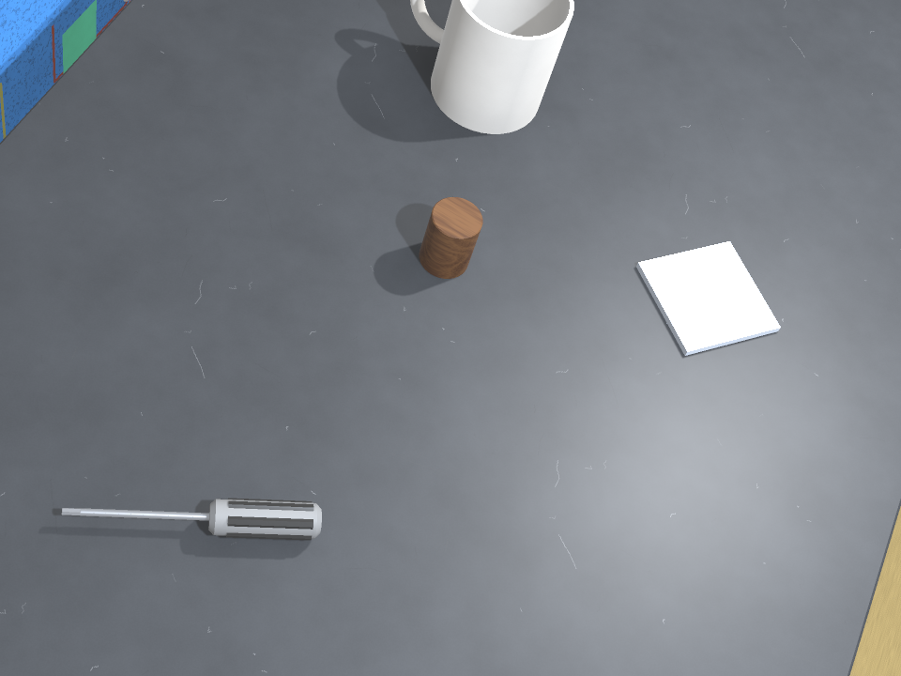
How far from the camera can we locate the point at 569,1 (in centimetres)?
99.1

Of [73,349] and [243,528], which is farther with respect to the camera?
[73,349]

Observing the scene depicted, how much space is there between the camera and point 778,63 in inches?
44.85

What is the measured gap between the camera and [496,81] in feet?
3.261

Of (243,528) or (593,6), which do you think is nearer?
(243,528)

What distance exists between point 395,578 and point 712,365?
0.883 feet

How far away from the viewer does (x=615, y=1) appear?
1141 mm

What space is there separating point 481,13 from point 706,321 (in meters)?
0.274

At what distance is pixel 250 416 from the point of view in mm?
876

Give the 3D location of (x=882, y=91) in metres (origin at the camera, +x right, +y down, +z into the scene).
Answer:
(0.338, -0.192, 1.146)

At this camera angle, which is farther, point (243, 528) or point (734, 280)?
point (734, 280)

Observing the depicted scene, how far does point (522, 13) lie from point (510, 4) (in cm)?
1.1

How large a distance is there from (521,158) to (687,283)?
14.7cm

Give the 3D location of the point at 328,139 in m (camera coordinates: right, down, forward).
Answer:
(-0.084, -0.136, 1.006)

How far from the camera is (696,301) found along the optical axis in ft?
3.235

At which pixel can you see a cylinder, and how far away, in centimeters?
(450, 238), 92.4 centimeters

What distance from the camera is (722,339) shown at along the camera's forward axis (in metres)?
0.973

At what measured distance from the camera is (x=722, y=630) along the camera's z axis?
0.861m
